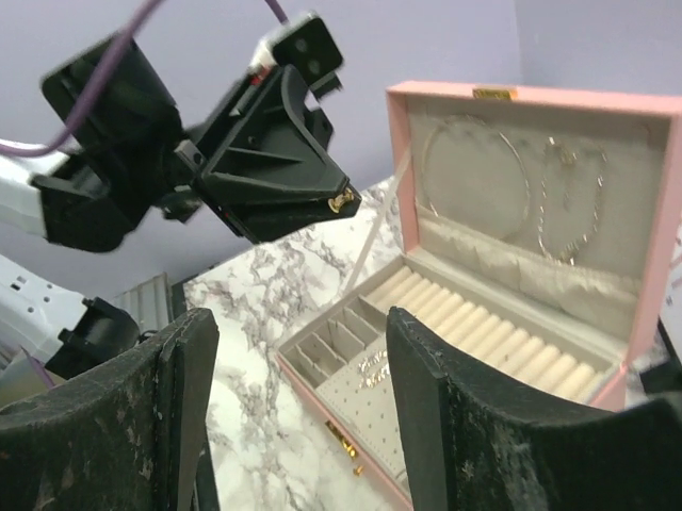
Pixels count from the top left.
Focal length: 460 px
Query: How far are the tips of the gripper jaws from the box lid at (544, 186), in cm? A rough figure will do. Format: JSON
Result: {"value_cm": 26}
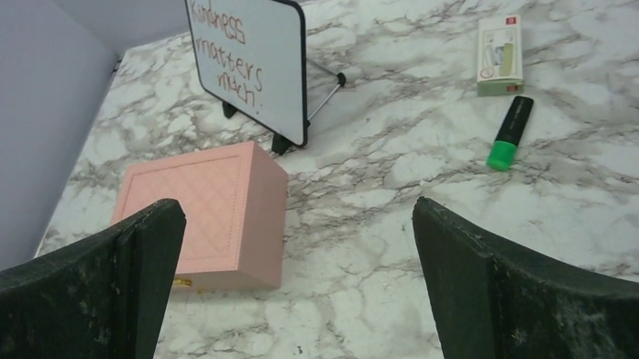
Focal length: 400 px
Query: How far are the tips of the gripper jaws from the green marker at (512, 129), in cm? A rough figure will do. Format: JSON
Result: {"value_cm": 43}
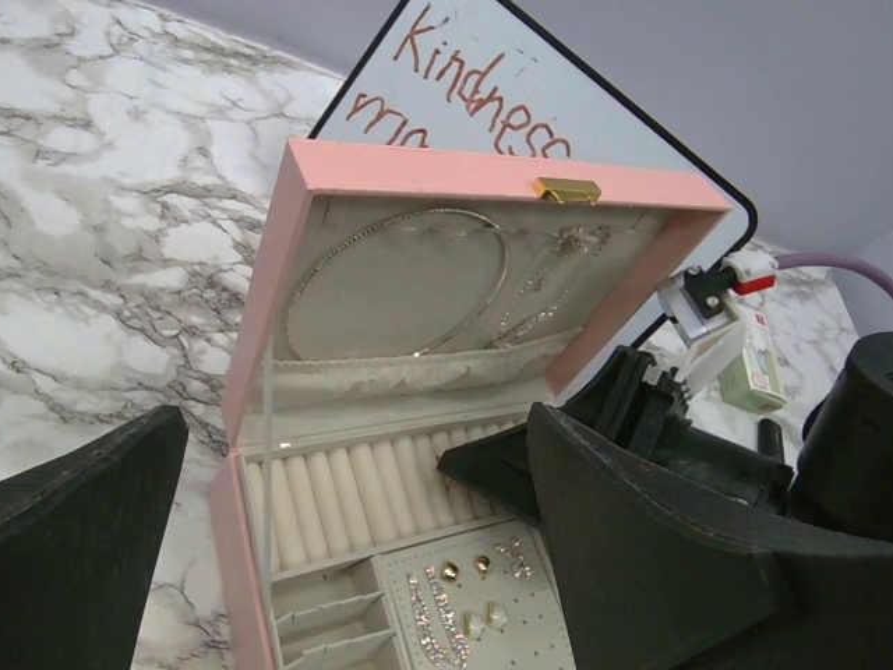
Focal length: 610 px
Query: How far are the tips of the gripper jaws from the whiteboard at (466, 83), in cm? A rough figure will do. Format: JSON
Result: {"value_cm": 36}
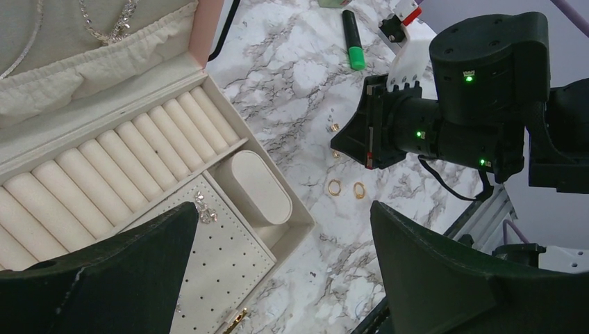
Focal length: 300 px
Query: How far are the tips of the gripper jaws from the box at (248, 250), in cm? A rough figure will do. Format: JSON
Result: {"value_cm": 11}
